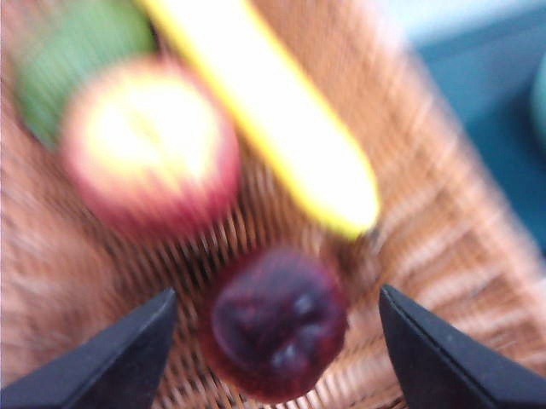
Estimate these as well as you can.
Q: The plum seen at [278, 332] — depth, in mm? Answer in a sentence.
A: It's about 136 mm away.
Q: The banana seen at [281, 118] — depth, in mm? Answer in a sentence.
A: It's about 187 mm away.
Q: The red-orange fruit seen at [148, 149] — depth, in mm? Answer in a sentence.
A: It's about 150 mm away.
Q: Pixel [373, 329] — depth, in mm? Answer in a sentence.
A: It's about 198 mm away.
Q: Pixel [458, 81] — depth, in mm? Answer in a sentence.
A: It's about 261 mm away.
Q: Pixel [126, 94] — depth, in mm? Answer in a sentence.
A: It's about 161 mm away.
Q: Identify the one closer to the camera: pixel [273, 98] or pixel [507, 202]. Answer in a sentence.
A: That would be pixel [273, 98].
